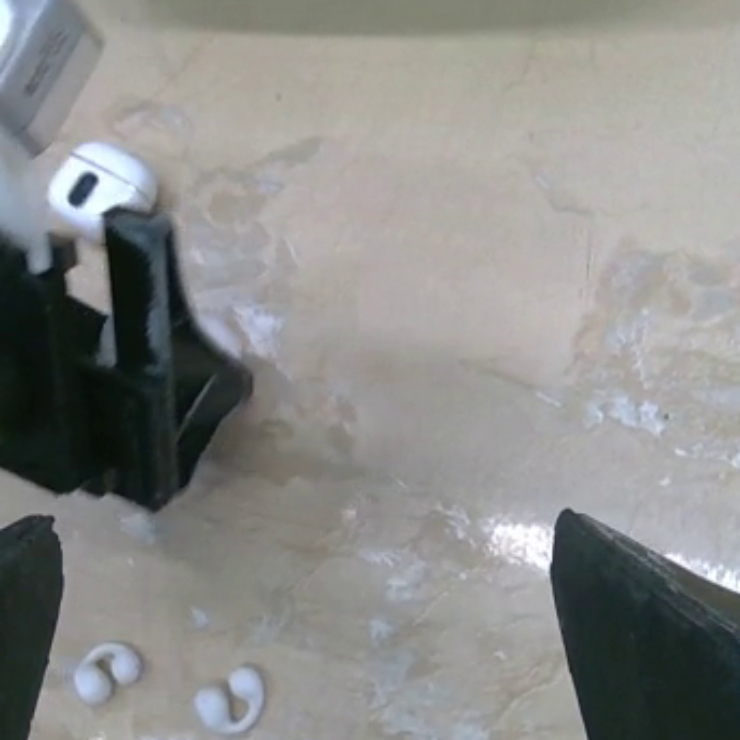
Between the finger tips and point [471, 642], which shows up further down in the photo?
point [471, 642]
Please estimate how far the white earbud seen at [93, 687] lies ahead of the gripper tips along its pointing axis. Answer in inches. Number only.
2.3
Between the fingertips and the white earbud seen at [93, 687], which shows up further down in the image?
the white earbud seen at [93, 687]
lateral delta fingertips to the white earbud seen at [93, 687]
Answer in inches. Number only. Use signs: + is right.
-3.4
